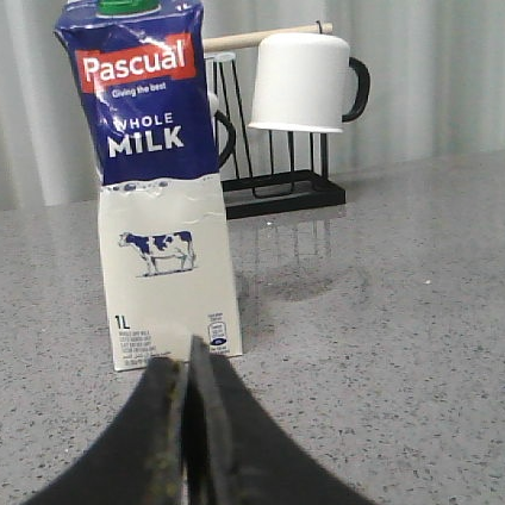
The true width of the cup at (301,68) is 86 millimetres.
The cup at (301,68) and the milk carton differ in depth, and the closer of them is the milk carton.
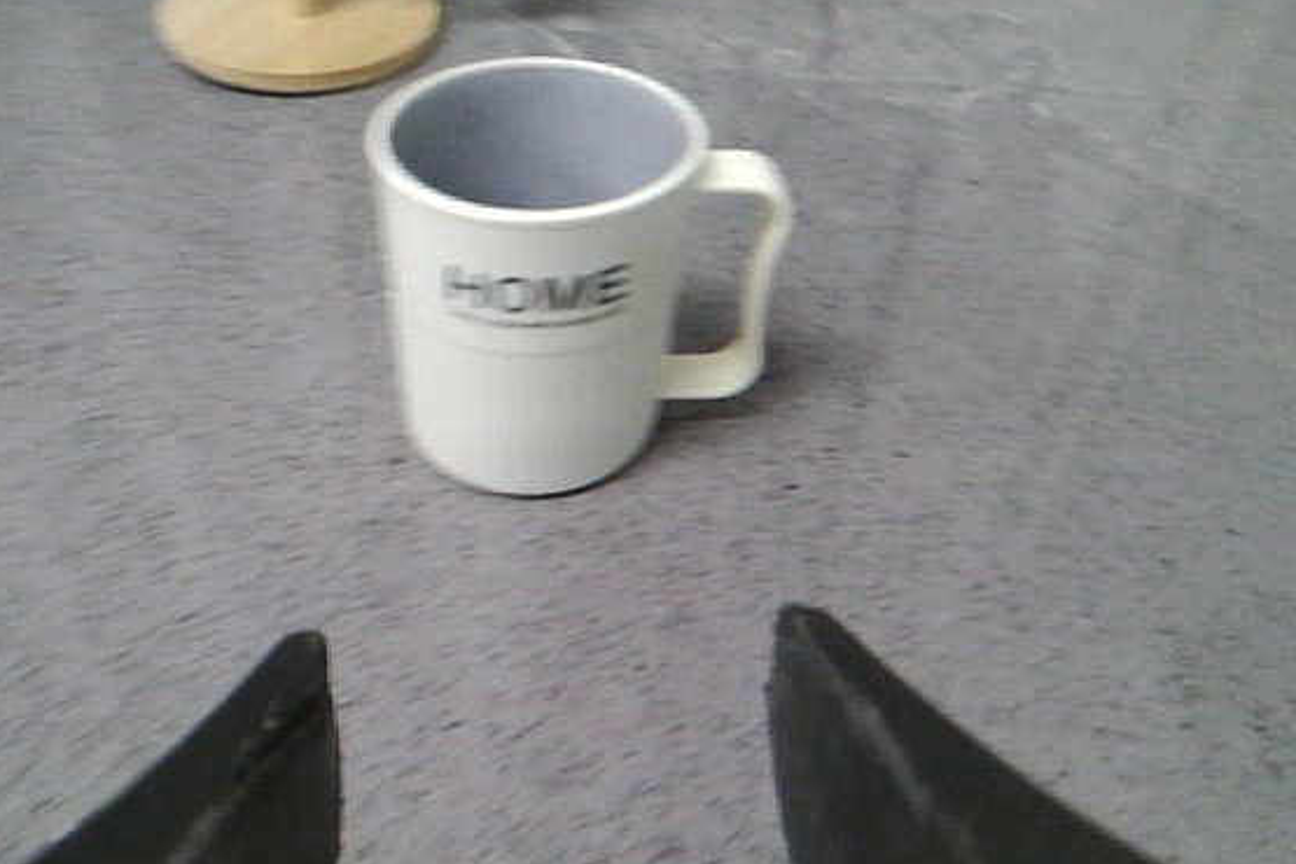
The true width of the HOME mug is 107 millimetres.
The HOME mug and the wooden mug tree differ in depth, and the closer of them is the HOME mug.
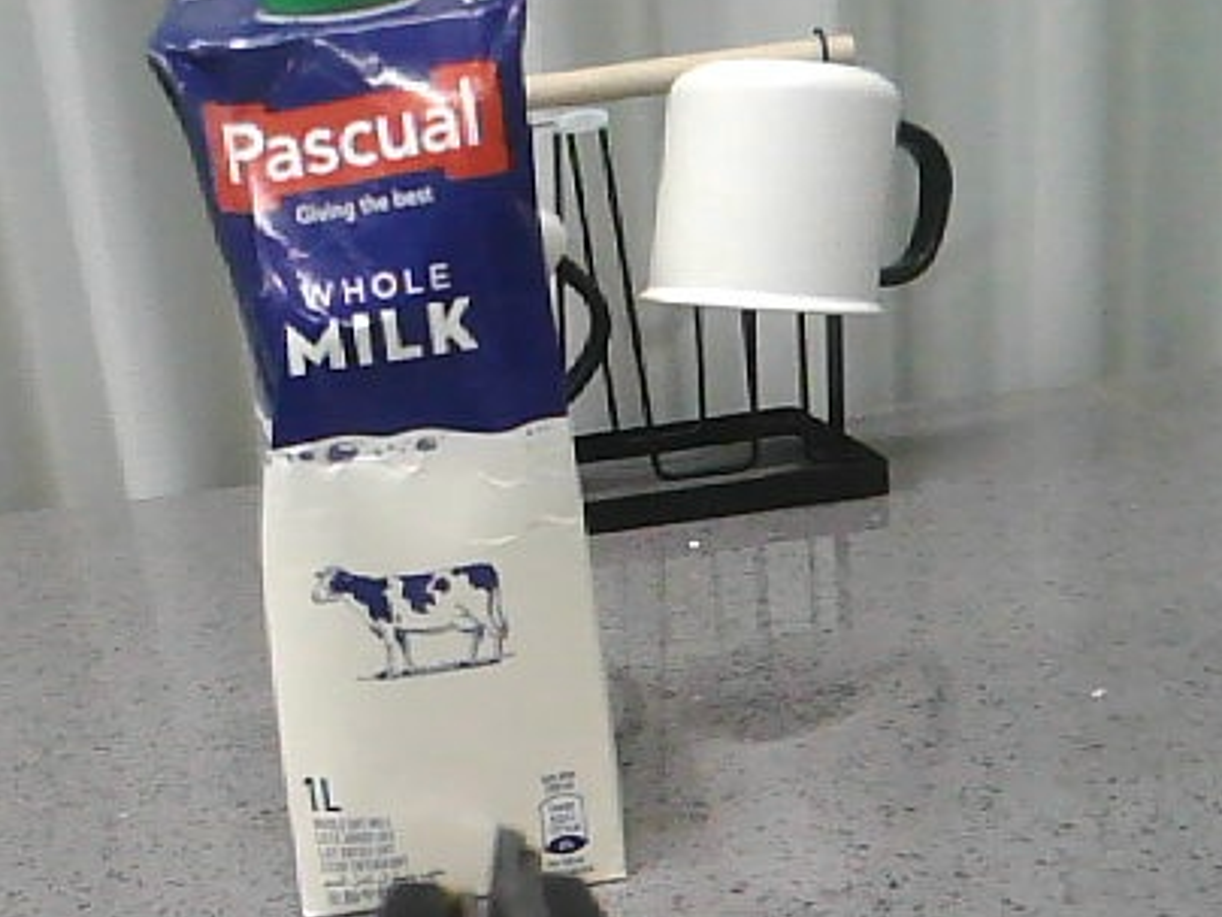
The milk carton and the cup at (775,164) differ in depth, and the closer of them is the milk carton.
